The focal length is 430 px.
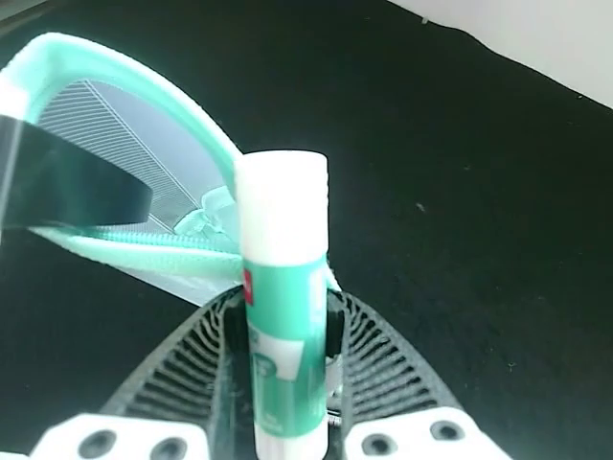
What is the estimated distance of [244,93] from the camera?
409 millimetres

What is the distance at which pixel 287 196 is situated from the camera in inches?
4.00

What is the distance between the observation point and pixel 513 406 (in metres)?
0.272

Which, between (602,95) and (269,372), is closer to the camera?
(269,372)

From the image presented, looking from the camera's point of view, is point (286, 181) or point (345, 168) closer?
point (286, 181)

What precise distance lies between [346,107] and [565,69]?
208 millimetres

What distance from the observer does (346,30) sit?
43.7 cm

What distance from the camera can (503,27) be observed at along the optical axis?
0.427m

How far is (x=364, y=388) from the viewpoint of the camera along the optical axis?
88mm

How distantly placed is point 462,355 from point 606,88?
284 mm

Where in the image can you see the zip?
(145, 241)

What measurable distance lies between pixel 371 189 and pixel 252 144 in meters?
0.113

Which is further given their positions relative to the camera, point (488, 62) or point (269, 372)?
point (488, 62)

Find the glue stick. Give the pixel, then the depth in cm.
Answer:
(283, 241), 10.3 cm

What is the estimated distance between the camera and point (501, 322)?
297 mm

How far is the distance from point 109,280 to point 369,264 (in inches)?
7.97

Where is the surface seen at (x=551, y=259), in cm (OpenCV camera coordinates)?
(17.9, 2.6, 31.4)

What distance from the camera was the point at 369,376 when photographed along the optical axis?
91 millimetres

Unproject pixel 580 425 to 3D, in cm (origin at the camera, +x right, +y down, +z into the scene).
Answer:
(17.0, 12.2, 26.3)
